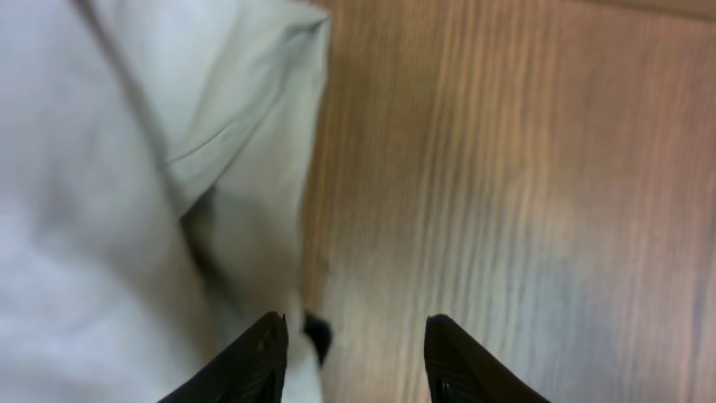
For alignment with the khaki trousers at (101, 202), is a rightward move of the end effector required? nope
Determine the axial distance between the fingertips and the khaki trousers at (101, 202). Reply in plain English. The gripper's remaining advance to be level with the khaki trousers at (101, 202) is 10.6 cm.
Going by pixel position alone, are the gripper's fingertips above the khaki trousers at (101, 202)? Nope.
